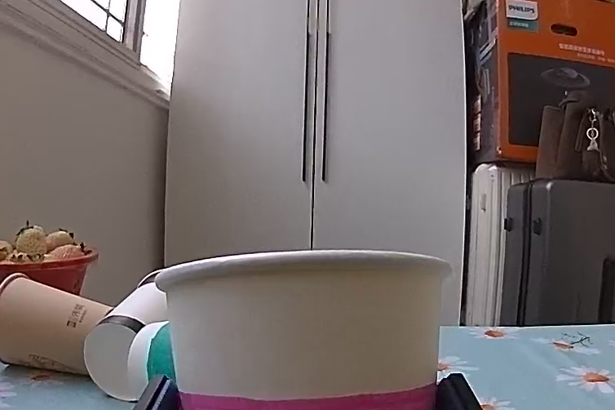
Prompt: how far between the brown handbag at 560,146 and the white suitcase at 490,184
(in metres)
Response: About 0.310 metres.

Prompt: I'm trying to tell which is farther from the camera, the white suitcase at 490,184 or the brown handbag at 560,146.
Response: The white suitcase, I'd say.

